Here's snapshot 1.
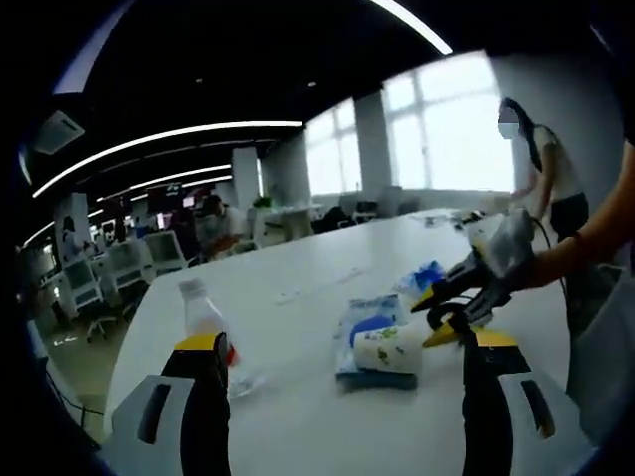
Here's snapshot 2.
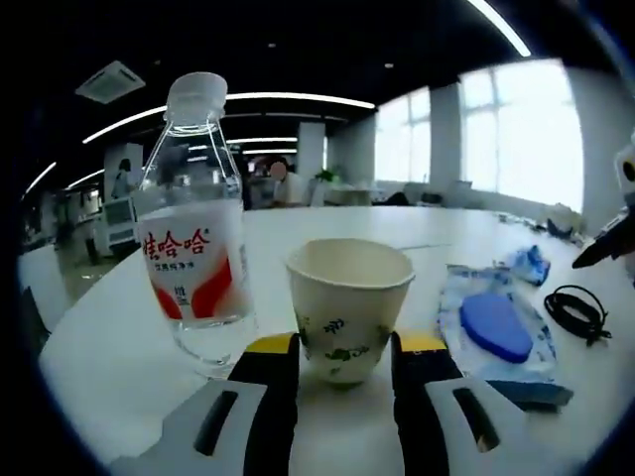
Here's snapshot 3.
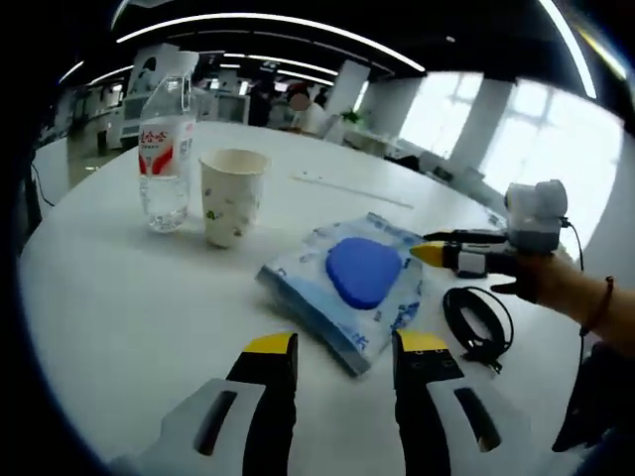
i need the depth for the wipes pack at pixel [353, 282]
about 18.6cm
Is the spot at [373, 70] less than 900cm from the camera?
yes
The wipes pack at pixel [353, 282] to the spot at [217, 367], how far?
about 13.1cm
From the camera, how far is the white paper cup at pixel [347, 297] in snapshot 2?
about 8.4cm
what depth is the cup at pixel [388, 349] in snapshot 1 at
about 21.5cm
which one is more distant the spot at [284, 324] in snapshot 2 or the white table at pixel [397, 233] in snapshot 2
the white table at pixel [397, 233] in snapshot 2
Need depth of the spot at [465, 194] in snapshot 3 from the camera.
about 180.9cm
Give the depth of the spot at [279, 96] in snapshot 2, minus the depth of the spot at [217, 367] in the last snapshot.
295.4cm
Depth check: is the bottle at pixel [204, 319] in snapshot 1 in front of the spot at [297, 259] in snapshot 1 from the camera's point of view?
yes
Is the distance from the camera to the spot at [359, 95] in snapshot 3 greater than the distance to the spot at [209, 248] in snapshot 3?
yes
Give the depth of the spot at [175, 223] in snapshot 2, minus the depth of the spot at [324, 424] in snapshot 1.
-11.1cm
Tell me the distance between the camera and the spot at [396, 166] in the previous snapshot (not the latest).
about 382.7cm
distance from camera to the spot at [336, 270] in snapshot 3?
about 19.2cm
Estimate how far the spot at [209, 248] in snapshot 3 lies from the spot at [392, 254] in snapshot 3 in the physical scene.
about 20.3cm
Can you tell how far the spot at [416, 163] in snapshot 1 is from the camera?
about 250.0cm
